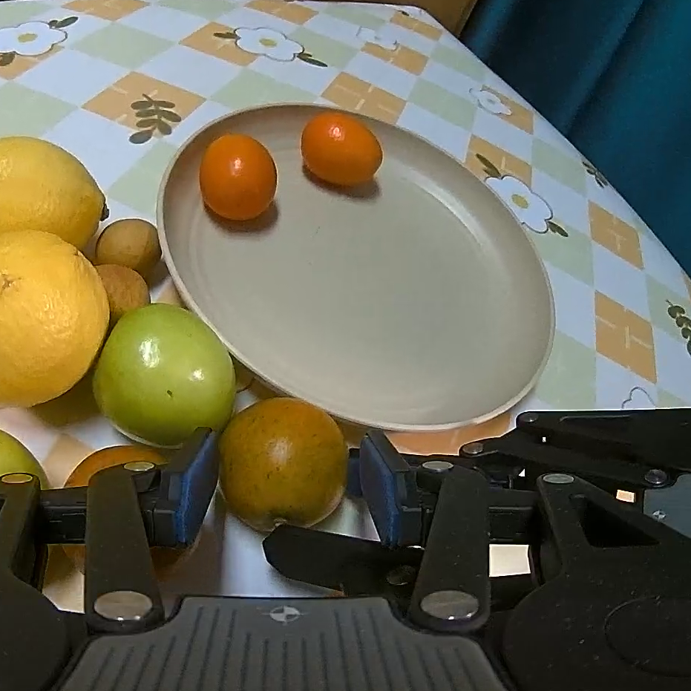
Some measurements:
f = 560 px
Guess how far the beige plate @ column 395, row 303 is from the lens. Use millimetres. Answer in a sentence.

Along the camera's viewing axis, the beige plate @ column 395, row 303 is 258 millimetres out.

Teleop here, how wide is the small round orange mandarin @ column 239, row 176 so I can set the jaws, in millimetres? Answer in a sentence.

The span of the small round orange mandarin @ column 239, row 176 from edge to edge is 35 millimetres.

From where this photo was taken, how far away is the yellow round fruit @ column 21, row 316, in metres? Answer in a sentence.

The estimated depth of the yellow round fruit @ column 21, row 316 from the camera is 0.144 metres.

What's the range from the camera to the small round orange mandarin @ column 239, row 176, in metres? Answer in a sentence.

The depth of the small round orange mandarin @ column 239, row 176 is 0.241 metres.

